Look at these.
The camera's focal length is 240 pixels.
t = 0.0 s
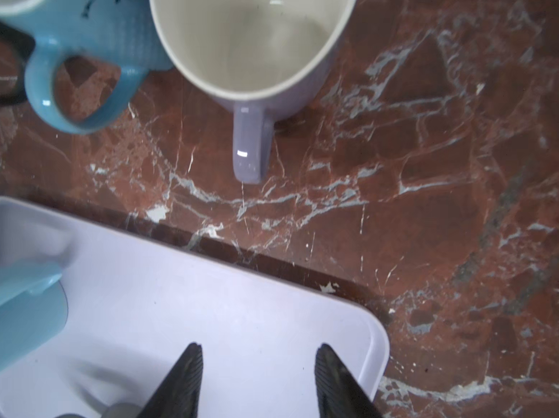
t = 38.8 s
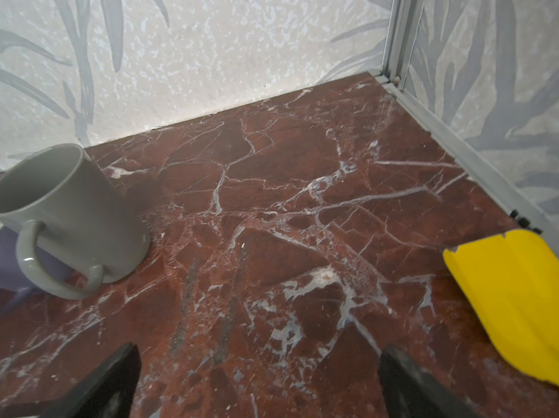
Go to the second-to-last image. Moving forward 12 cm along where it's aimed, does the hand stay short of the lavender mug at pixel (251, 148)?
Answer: no
